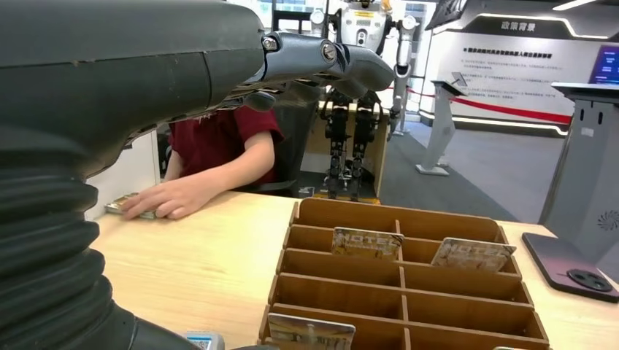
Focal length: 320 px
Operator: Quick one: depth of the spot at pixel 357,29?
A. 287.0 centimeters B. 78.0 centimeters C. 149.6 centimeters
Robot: C
